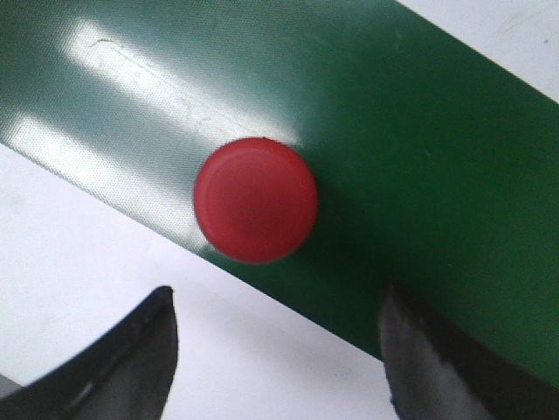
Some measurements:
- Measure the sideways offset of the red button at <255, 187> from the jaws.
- Left by 10 mm
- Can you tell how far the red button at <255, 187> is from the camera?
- 129 mm
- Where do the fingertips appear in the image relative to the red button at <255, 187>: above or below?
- Below
